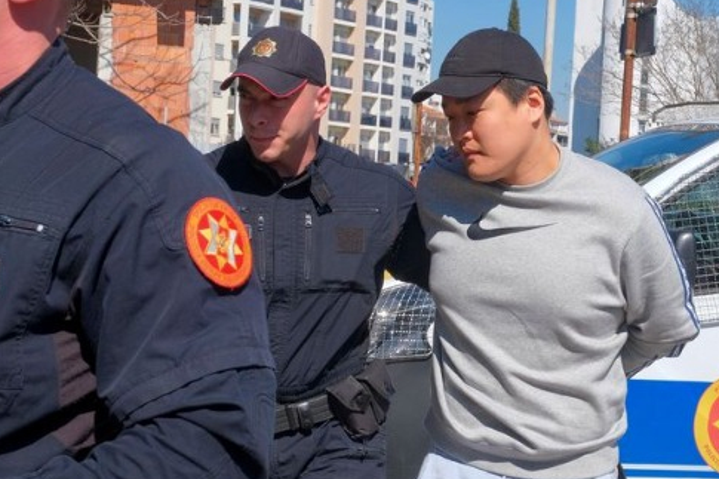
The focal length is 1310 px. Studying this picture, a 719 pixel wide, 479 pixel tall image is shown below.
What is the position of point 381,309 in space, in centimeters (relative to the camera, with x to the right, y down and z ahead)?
(9, 27, 506)

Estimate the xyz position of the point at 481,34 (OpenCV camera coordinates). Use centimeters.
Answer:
(32, -54, 352)

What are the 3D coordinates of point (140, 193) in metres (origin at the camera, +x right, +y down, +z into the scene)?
(-0.28, -0.06, 1.65)

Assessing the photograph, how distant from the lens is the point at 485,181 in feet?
11.2

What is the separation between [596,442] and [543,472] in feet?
0.50

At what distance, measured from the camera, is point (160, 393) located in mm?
1582

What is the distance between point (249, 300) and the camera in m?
1.73

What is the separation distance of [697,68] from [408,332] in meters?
23.7

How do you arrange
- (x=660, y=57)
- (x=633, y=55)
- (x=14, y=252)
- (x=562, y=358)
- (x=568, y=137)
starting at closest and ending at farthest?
(x=14, y=252)
(x=562, y=358)
(x=633, y=55)
(x=660, y=57)
(x=568, y=137)

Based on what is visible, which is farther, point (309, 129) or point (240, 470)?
point (309, 129)

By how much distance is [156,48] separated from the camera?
15927mm

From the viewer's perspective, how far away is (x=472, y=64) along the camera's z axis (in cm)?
344

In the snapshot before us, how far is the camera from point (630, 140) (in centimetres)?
605

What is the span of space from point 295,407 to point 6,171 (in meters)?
2.01

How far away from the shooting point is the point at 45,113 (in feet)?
5.73

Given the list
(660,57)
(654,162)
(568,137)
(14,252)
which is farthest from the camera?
(568,137)

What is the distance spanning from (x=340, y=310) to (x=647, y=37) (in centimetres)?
697

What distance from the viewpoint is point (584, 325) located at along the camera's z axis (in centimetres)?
327

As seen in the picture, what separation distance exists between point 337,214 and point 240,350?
7.05ft

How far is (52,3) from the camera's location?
5.88 ft

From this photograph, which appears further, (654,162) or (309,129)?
(654,162)

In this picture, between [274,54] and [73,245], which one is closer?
[73,245]

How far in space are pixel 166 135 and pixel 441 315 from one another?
1.85 metres
